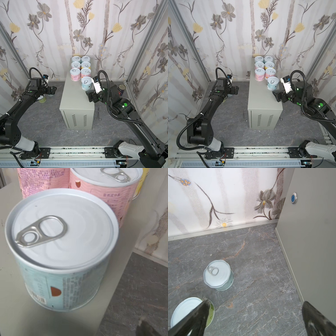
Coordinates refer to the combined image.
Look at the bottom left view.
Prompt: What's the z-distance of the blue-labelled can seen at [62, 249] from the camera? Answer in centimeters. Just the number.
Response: 9.0

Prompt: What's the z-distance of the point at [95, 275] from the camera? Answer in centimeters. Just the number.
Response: 9.9

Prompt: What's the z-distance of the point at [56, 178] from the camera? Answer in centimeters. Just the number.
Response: 16.5

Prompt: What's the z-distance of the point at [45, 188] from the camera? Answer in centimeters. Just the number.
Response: 17.0

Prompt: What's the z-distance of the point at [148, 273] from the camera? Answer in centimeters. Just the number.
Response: 58.8

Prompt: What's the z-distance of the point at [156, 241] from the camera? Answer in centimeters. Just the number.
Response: 62.0

